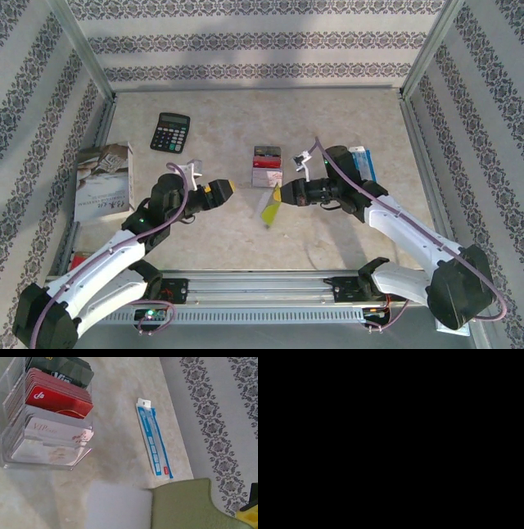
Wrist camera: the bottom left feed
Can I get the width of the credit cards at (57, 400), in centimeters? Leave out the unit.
3.6

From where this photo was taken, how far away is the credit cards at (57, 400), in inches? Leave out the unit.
10.6

